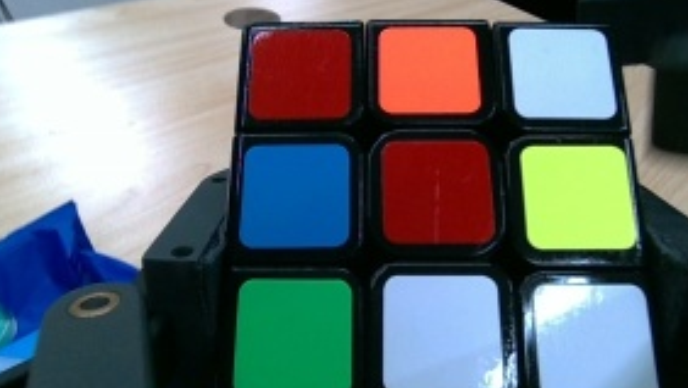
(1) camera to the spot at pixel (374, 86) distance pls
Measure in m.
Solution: 0.083m
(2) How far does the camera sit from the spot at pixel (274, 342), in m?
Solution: 0.071m
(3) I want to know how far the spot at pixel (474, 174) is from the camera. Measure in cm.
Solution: 7.8cm
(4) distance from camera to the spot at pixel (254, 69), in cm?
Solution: 8.3cm
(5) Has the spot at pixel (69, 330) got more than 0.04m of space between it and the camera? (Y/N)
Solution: Y
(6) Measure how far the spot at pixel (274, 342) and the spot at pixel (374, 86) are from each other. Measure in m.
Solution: 0.041m
